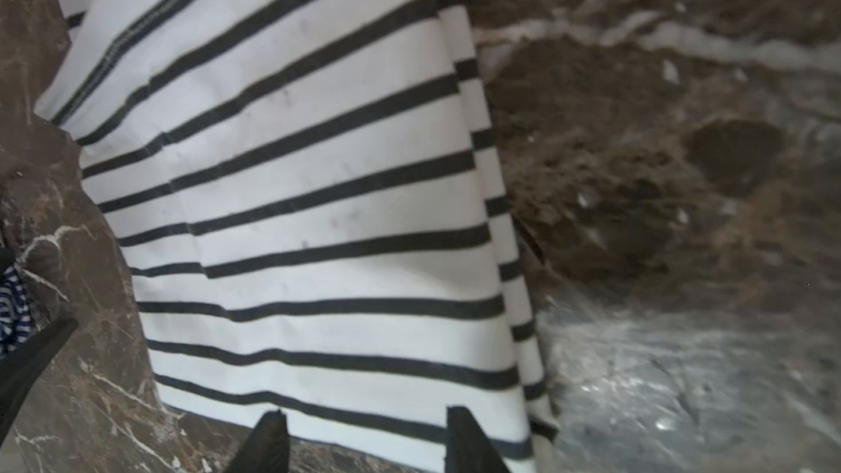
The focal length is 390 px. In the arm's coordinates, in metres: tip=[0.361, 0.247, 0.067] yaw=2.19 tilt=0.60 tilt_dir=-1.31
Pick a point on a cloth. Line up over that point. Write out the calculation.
Cloth: at (263, 95)
Spot straight below the gripper: (425, 356)
Error right in the picture ≈ -0.056 m
Error up in the picture ≈ 0.073 m
Picture right, in the arm's axes = (cos(yaw), sin(yaw)) = (cos(2.19), sin(2.19)) = (-0.580, 0.814)
Picture up, in the arm's axes = (-sin(yaw), cos(yaw)) = (-0.814, -0.580)
Move = error right * picture right + error up * picture up = -0.056 * (-0.580, 0.814) + 0.073 * (-0.814, -0.580) = (-0.027, -0.088) m
Target = tip + move = (0.361, 0.247) + (-0.027, -0.088) = (0.334, 0.159) m
Length of the move = sqrt((-0.027)^2 + (-0.088)^2) = 0.092 m
Lined up already (within 0.02 m)? 0.092 >= 0.02, so no
